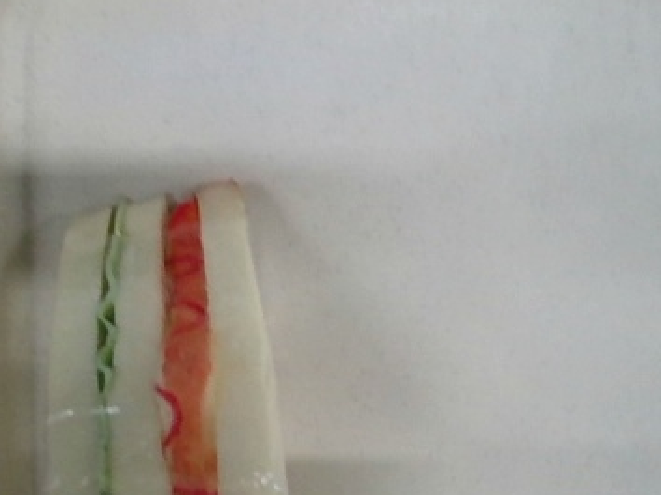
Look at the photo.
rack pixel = Not in this picture
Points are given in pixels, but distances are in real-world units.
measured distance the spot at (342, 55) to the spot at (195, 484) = 11.7 cm
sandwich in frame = Yes
